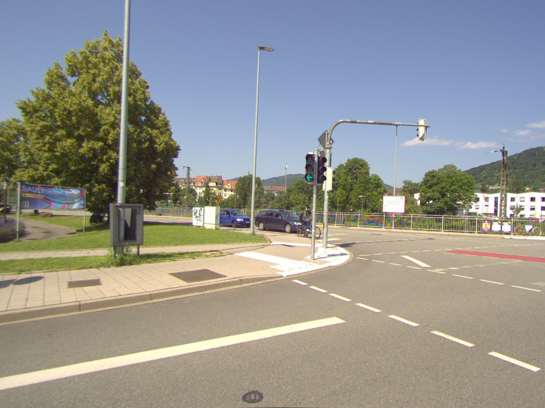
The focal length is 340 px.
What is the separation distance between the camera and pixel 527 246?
14.8 meters

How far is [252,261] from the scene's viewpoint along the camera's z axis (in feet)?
28.0

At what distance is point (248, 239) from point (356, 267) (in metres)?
5.58

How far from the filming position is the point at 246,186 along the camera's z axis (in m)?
43.0

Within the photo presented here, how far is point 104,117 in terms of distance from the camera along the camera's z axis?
19181 mm

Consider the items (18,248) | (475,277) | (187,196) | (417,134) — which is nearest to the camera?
(475,277)

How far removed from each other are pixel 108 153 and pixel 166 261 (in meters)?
14.6

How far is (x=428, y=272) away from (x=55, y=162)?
70.8 feet

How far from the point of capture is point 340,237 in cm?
1789

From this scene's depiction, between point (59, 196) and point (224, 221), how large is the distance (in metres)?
13.7

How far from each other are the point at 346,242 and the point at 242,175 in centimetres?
2916

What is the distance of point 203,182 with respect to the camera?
47324mm

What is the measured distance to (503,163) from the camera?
110ft

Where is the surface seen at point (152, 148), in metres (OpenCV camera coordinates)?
(-8.56, -3.78, 24.25)

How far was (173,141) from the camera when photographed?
2328 centimetres

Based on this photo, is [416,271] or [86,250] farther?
[86,250]

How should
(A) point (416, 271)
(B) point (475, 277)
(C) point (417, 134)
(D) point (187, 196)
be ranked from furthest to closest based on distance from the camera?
(D) point (187, 196), (C) point (417, 134), (A) point (416, 271), (B) point (475, 277)

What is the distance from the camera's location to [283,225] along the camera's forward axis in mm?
22181

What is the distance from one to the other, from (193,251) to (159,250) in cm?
97

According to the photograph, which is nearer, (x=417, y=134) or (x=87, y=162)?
(x=417, y=134)

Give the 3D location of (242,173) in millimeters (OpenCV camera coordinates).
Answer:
(-3847, -3699, 43332)

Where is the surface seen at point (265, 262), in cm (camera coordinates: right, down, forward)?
(-17, 144, 859)
